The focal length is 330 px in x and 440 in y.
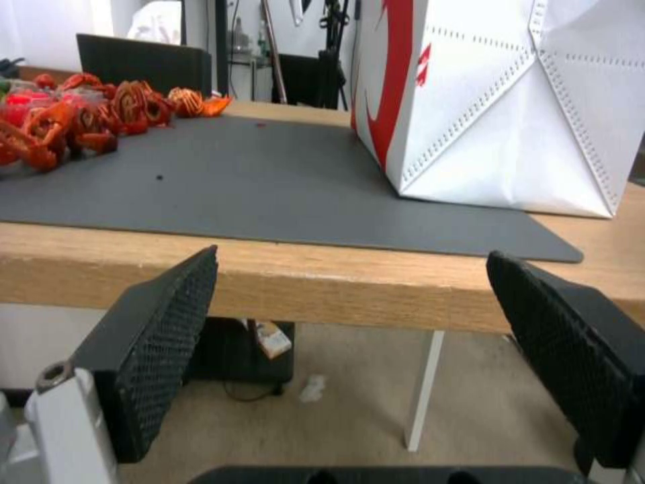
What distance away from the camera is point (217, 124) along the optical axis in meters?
0.484

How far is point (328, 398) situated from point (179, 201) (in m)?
1.015

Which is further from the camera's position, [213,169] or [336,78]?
[336,78]

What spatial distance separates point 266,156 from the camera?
362 millimetres

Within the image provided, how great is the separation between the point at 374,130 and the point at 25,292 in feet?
0.971

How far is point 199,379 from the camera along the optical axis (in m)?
1.144

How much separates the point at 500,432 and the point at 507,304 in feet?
4.063

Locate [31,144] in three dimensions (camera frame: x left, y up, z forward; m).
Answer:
(0.213, 0.054, 0.235)

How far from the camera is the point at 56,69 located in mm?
713

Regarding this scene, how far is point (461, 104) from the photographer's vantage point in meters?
0.256

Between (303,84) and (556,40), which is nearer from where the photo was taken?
(556,40)

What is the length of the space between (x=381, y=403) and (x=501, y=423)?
0.431m

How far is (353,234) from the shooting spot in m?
0.216

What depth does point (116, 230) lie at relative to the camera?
0.198 meters

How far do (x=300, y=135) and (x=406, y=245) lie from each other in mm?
301

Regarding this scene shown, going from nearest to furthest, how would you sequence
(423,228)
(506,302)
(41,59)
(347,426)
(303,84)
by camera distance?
(506,302) < (423,228) < (41,59) < (347,426) < (303,84)

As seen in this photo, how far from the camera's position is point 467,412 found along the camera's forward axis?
1169mm

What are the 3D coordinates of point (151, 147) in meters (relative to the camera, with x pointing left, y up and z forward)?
(0.185, 0.077, 0.349)

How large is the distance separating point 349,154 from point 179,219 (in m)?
0.229

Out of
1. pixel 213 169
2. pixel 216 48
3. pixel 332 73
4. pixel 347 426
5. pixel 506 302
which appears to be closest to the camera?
pixel 506 302

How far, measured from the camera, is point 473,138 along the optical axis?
26.5cm

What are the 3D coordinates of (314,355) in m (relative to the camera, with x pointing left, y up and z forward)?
(0.036, -0.339, 1.308)

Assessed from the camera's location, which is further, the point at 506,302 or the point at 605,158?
the point at 605,158
